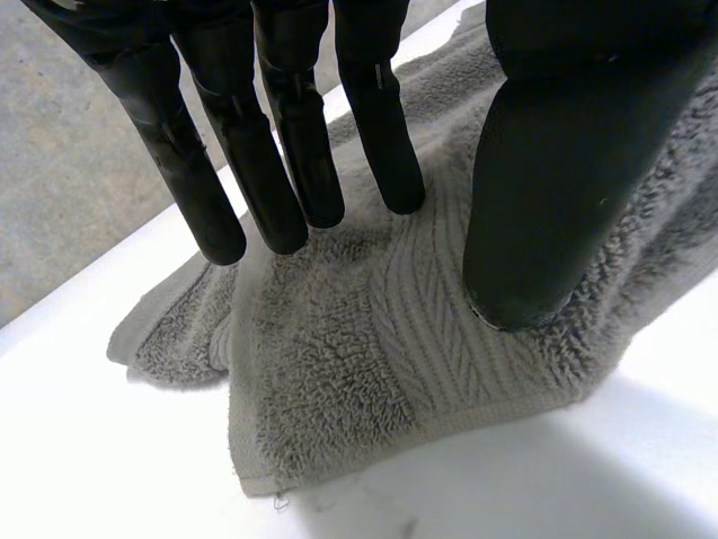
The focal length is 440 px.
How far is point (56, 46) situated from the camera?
515mm

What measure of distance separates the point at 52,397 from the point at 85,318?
122 mm

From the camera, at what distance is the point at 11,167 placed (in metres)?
0.53

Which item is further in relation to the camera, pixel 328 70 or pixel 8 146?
pixel 328 70

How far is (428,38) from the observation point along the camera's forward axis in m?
0.64

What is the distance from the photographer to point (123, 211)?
0.59 meters

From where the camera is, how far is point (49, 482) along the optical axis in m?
0.24

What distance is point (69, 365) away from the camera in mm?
354

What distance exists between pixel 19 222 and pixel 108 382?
37.9 cm

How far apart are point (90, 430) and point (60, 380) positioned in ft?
0.36

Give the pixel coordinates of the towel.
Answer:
[371,372]

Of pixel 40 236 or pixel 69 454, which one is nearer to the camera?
pixel 69 454

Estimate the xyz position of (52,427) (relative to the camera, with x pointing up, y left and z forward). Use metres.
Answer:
(-0.102, 0.198, 0.283)

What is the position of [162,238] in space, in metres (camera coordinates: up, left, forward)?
(0.036, 0.227, 0.511)

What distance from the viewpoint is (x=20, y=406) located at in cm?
33.9

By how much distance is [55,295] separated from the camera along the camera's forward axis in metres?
0.55

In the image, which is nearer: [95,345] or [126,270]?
[95,345]

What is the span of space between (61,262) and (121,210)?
10.1 cm
